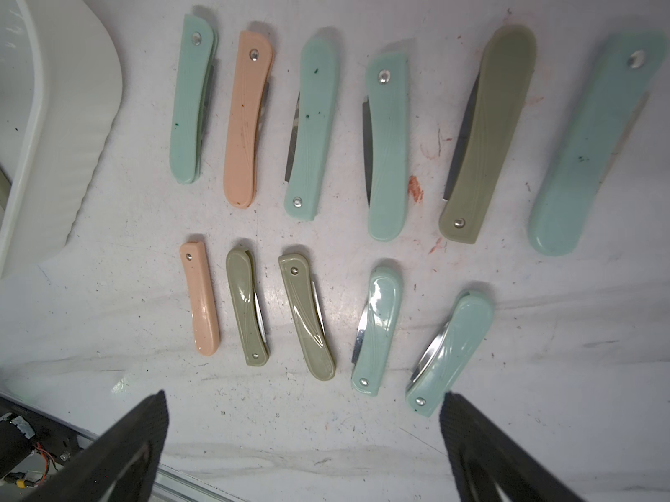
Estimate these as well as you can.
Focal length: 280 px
Who's closer to the camera, the spot at pixel (624, 168) or the spot at pixel (314, 452)?
The spot at pixel (624, 168)
Which has more distance from the camera: the spot at pixel (56, 318) or the spot at pixel (139, 251)?
The spot at pixel (56, 318)
Determine whether the spot at pixel (518, 62) is located at a distance greater than 0.09 metres from the camera. True or false?
True
What distance is the spot at pixel (508, 168) from the camera at? No need to be exact.
0.17 metres
What's the length of the vector from the spot at pixel (139, 251) to the spot at pixel (314, 452)? No need to be exact.
0.24 metres
Less than 0.7 metres between the lens and the spot at pixel (7, 287)? True or false?
True
How far apart are the spot at pixel (624, 168) and the spot at pixel (508, 168) in real space, point to point? No need to be exact.
0.05 metres
